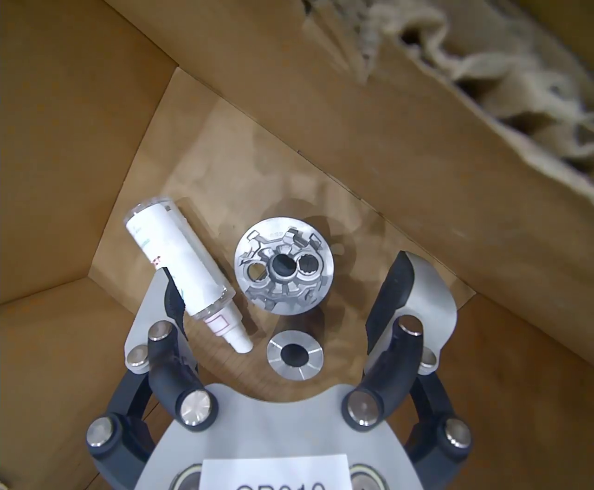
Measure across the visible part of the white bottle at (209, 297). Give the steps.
Real size ≈ 13.7 cm
Edges: (141, 204), (249, 351)
Size in pixels = √((249 - 141)² + (351 - 204)²) = 182 px
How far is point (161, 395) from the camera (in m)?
0.062
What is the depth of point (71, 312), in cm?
18.1
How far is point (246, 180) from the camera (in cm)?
17.5
